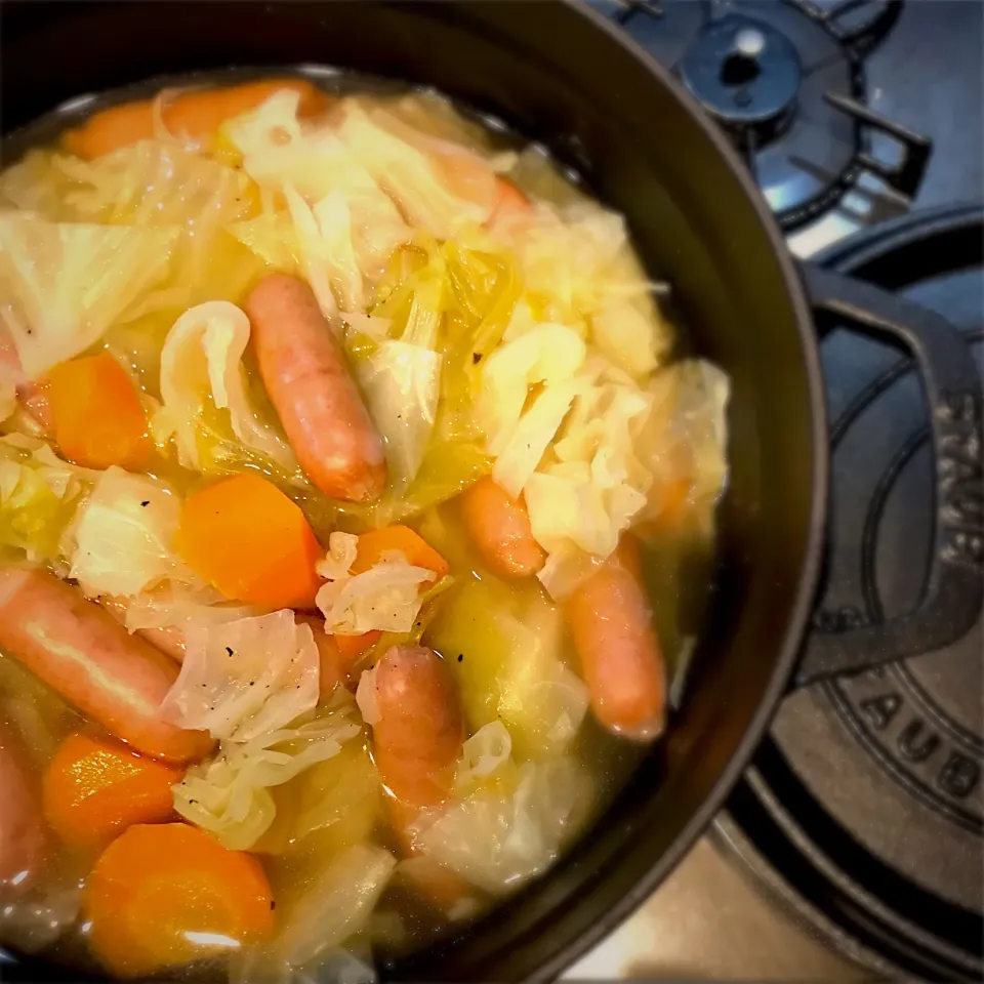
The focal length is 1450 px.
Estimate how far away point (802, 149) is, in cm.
52.9
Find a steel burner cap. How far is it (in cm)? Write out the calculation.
Location: (743, 73)
Endpoints: (698, 34), (790, 114)
Size in the image = sqrt((790 - 698)^2 + (114 - 34)^2) = 122 px
Physical size: about 4.3 cm
Depth = focal length * physical size / size in the image = 1450 * 4.3 / 122 = 51.1 cm
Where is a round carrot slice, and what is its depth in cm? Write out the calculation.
Location: (173, 899)
Endpoints: (83, 909), (270, 889)
Size in the image = sqrt((270 - 83)^2 + (909 - 889)^2) = 188 px
Physical size: about 5.6 cm
Depth = focal length * physical size / size in the image = 1450 * 5.6 / 188 = 43.2 cm
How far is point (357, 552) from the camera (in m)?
0.446
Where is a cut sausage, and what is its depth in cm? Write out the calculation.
Location: (314, 391)
Endpoints: (264, 278), (363, 501)
Size in the image = sqrt((363 - 264)^2 + (501 - 278)^2) = 244 px
Physical size: about 7.4 cm
Depth = focal length * physical size / size in the image = 1450 * 7.4 / 244 = 44.0 cm
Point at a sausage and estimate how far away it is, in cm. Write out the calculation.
Location: (417, 752)
Endpoints: (407, 646), (432, 902)
Size in the image = sqrt((432 - 407)^2 + (902 - 646)^2) = 257 px
Physical size: about 7.6 cm
Depth = focal length * physical size / size in the image = 1450 * 7.6 / 257 = 42.9 cm
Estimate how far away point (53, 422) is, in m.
0.460
